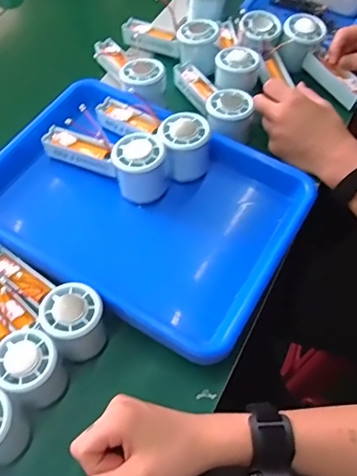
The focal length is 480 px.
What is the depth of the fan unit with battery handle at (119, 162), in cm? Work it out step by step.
Edge pixels: (45, 151), (167, 160)
Actual size ~ 14.0 cm
Size in the image = sqrt((167 - 45)**2 + (160 - 151)**2) = 122 px
Distance from the camera = focal length * actual size / size in the image = 480 * 14.0 / 122 = 55.1 cm
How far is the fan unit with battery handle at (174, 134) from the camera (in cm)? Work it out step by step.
Edge pixels: (97, 112), (210, 132)
Actual size ~ 13.6 cm
Size in the image = sqrt((210 - 97)**2 + (132 - 112)**2) = 115 px
Distance from the camera = focal length * actual size / size in the image = 480 * 13.6 / 115 = 56.8 cm
